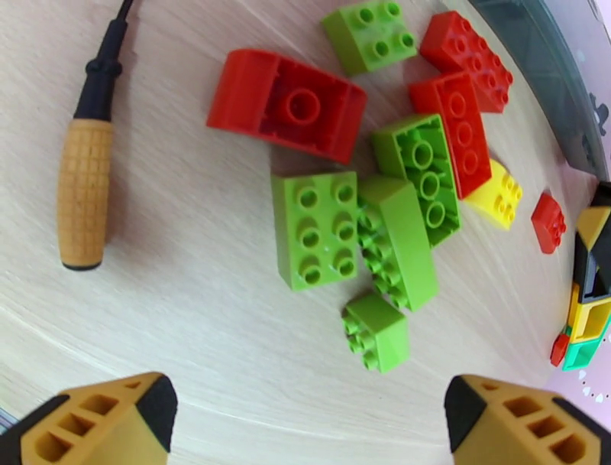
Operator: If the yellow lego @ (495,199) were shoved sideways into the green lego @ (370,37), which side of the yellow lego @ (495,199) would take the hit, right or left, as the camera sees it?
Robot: left
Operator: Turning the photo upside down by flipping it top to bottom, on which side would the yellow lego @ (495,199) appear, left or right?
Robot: right
